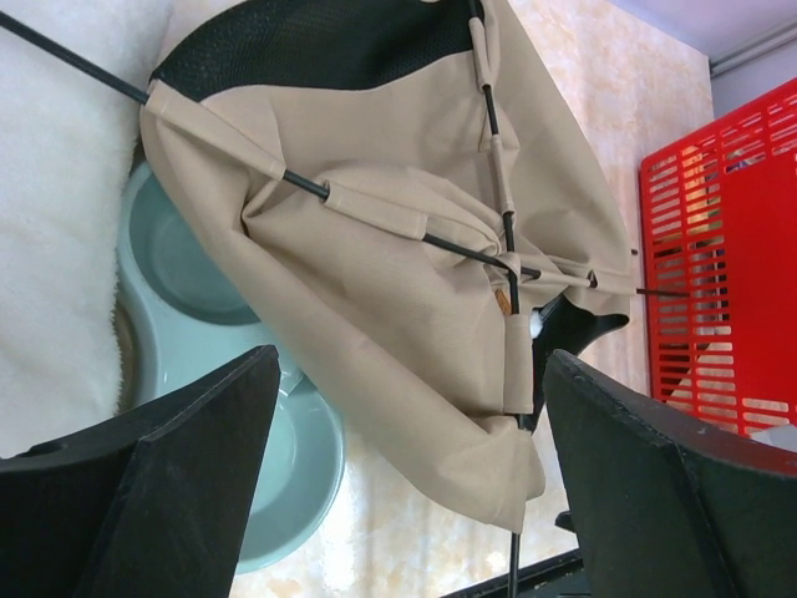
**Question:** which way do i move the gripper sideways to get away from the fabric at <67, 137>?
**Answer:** right

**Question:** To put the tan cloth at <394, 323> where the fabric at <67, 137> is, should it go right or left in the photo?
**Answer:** left

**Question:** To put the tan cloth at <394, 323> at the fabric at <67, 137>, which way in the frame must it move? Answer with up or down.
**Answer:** up

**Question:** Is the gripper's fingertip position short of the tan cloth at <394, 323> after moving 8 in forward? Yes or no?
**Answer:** no

